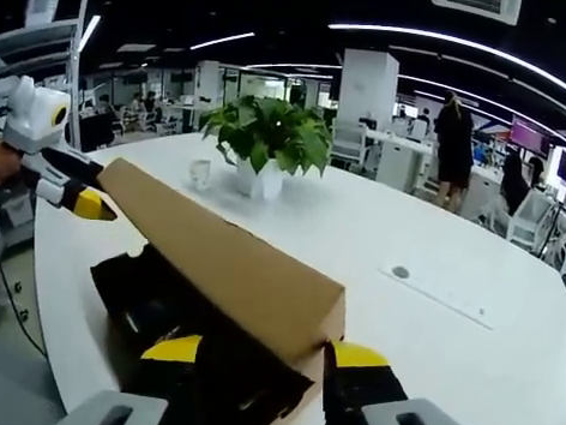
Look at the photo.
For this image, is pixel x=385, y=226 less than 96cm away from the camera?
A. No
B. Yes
B.

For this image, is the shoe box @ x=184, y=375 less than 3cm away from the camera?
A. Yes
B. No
B.

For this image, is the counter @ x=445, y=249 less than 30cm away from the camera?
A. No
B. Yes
A.

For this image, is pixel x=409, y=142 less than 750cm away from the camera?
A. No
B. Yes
B.

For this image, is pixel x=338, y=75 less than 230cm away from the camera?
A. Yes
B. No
B.

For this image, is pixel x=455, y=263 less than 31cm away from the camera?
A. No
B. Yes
A.

